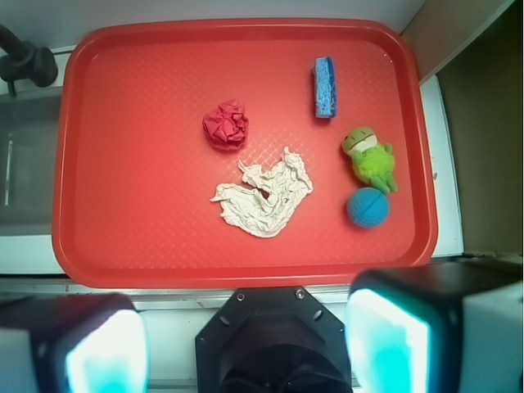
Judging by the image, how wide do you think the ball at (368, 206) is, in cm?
4.0cm
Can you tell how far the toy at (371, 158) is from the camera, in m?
Close to 0.270m.
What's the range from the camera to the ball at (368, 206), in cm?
Approximately 26.0cm.
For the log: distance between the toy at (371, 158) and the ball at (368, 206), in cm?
About 5.0cm, straight-line.
